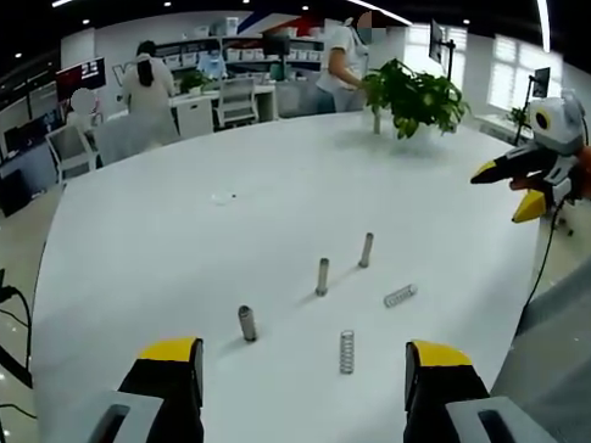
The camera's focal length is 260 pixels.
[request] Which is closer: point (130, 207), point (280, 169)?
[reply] Point (130, 207)
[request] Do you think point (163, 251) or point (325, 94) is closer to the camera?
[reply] Point (163, 251)
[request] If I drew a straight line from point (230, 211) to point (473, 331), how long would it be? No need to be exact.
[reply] 47 cm
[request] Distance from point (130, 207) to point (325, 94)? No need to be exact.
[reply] 140 cm
